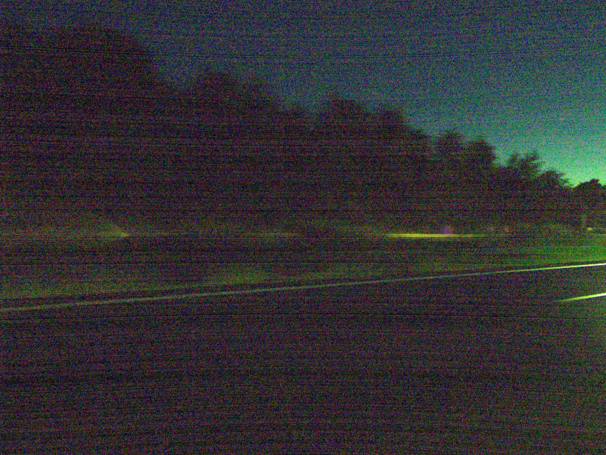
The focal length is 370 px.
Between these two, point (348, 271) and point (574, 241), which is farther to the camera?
point (574, 241)

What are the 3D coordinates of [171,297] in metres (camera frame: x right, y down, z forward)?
(-2.68, 1.37, 7.68)

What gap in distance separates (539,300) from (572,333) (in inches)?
104

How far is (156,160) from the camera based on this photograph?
99.0 ft

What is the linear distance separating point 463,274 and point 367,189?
31241 mm

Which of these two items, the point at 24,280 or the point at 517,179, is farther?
the point at 517,179

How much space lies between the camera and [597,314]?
6609mm

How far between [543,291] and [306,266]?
246 inches

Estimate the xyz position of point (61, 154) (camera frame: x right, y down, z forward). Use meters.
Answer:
(-19.05, -5.51, 30.13)

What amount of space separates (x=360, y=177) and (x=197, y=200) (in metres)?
18.6

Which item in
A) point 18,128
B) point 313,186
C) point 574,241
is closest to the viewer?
point 574,241

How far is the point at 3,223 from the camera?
25.8 meters

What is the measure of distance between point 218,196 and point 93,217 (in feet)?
32.3

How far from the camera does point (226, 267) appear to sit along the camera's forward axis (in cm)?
1016

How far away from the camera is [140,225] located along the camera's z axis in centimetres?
2902

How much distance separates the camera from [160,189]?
32554mm

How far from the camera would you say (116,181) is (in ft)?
99.3

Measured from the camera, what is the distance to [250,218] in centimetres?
3560

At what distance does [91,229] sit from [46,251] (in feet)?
68.2

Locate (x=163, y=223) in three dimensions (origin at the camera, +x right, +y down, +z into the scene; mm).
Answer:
(-11261, -268, 30499)

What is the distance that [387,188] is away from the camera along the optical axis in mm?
43680

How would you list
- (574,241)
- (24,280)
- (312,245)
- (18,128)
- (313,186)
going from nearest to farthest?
1. (24,280)
2. (312,245)
3. (574,241)
4. (18,128)
5. (313,186)

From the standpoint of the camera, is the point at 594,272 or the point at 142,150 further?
the point at 142,150
